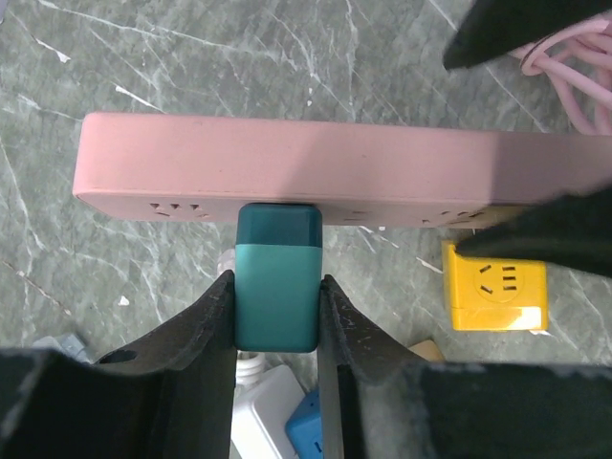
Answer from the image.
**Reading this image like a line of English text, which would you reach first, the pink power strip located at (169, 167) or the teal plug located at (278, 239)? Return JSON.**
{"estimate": "the pink power strip"}

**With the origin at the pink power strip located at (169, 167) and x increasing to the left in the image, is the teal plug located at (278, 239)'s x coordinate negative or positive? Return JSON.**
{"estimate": "negative"}

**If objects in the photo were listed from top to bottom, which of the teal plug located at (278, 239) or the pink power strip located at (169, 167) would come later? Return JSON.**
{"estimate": "the teal plug"}

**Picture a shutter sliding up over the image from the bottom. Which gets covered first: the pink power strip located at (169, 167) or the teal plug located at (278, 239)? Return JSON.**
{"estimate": "the teal plug"}

